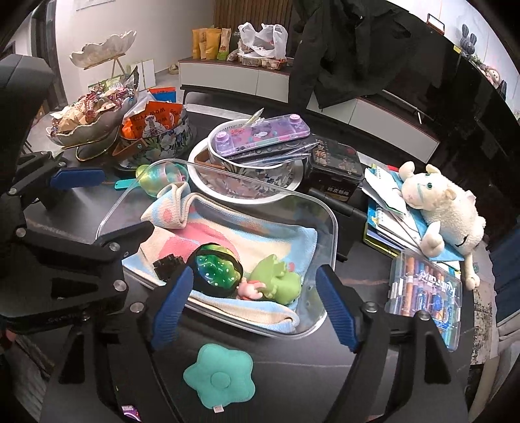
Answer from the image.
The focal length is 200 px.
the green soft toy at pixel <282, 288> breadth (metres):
0.04
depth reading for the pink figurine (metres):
0.20
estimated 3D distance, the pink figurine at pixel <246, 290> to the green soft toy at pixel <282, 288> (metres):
0.04
